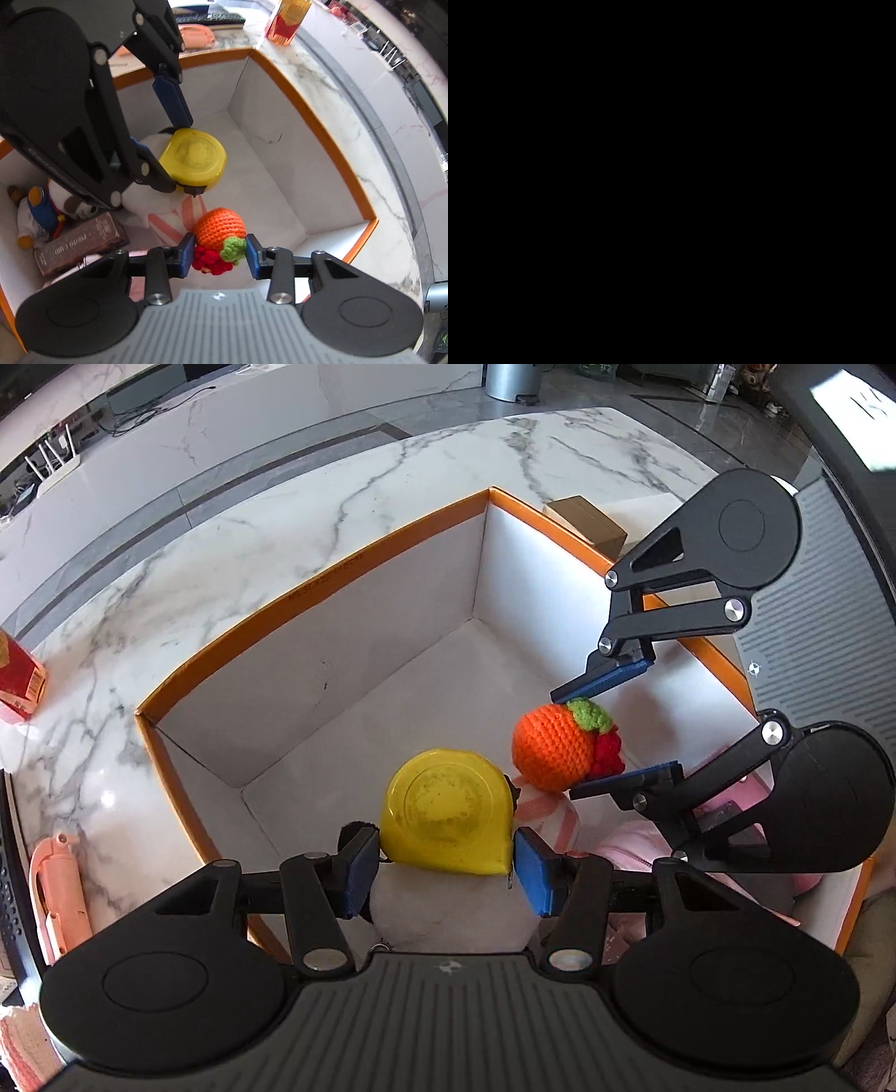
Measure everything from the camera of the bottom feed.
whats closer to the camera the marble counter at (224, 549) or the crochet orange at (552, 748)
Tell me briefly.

The crochet orange sits closer.

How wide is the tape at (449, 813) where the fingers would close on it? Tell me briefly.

Probably around 48 mm.

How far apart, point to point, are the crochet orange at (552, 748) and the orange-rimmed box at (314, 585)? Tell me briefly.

Approximately 125 mm.

